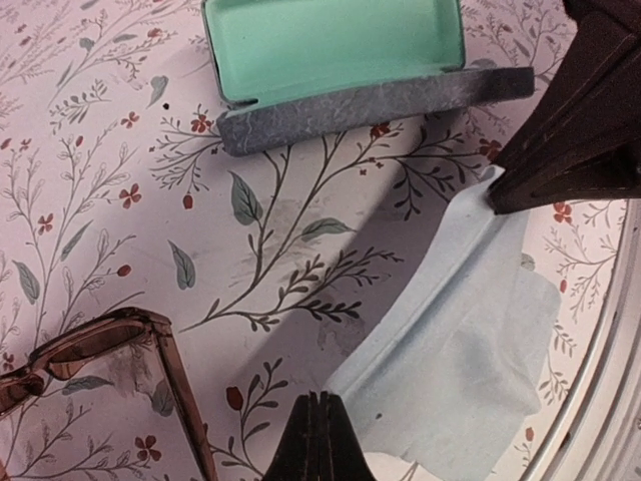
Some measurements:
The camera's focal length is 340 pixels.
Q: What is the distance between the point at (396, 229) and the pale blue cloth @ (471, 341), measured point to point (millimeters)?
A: 66mm
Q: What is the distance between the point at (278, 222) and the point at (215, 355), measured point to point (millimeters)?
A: 71mm
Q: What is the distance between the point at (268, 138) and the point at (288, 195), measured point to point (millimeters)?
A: 51mm
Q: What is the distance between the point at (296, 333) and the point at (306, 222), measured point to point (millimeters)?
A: 54mm
